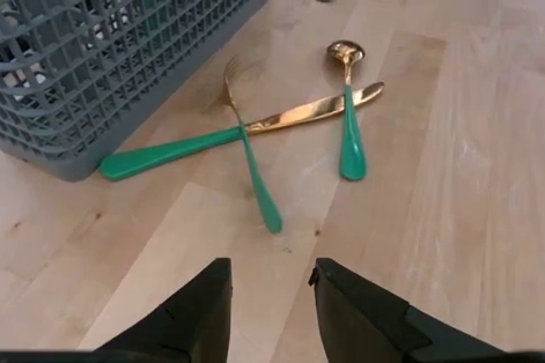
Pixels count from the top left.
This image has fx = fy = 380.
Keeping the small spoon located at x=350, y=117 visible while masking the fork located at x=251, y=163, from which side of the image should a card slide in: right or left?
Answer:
left
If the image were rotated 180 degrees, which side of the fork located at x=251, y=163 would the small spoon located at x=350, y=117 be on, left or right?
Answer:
left
